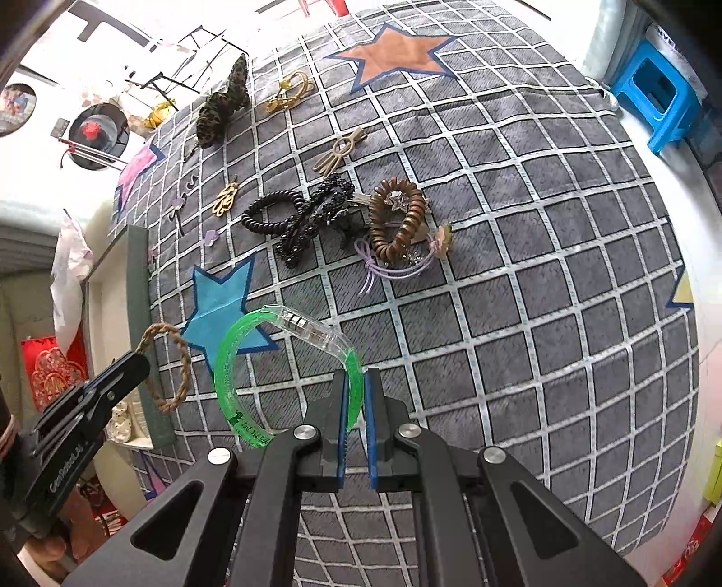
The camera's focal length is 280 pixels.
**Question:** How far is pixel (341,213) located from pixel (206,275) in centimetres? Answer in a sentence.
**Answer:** It's about 15.5 cm.

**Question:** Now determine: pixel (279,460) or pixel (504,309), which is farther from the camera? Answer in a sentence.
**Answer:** Pixel (504,309) is the more distant one.

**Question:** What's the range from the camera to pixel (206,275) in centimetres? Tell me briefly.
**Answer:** Roughly 25.0 cm.

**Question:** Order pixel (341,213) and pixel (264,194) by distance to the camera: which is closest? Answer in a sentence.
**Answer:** Pretty sure it's pixel (341,213).

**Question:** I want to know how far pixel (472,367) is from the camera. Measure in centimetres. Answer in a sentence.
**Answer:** Pixel (472,367) sits about 17.1 cm away.

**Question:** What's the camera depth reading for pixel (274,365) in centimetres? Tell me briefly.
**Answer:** 21.7 cm or so.

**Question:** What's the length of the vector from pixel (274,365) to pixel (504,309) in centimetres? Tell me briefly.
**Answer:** 17.9 cm or so.

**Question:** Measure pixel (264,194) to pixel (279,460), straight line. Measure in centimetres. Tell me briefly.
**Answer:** Straight line: 23.5 cm.

